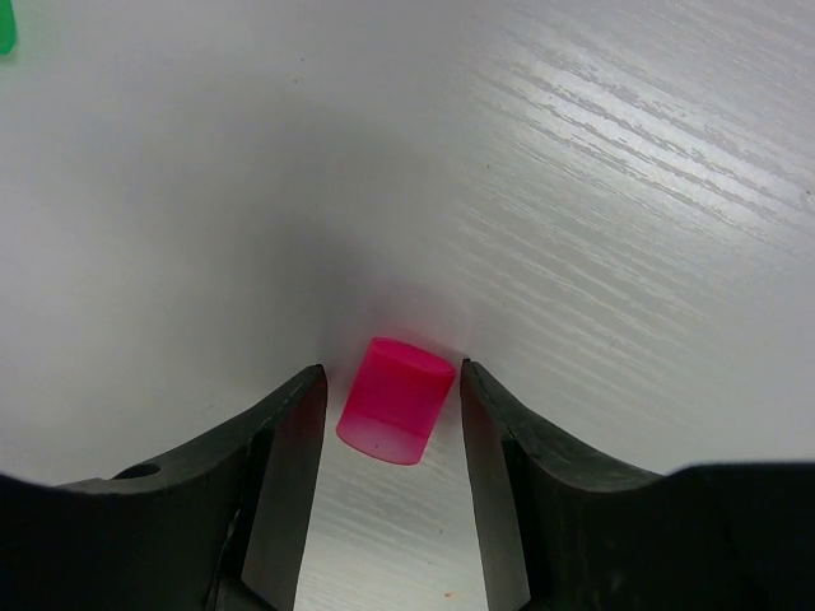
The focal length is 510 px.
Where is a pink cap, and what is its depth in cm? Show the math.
Position in the image: (403, 382)
Edge pixels: (372, 456), (417, 347)
Size in pixels = √((417 − 372)² + (456 − 347)²) = 118 px
Physical size ≈ 3.4 cm
Depth = focal length × physical size ÷ size in pixels = 510 × 3.4 ÷ 118 = 14.7 cm
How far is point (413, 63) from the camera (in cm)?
12.6
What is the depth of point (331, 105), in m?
0.130
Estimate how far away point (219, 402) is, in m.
0.158
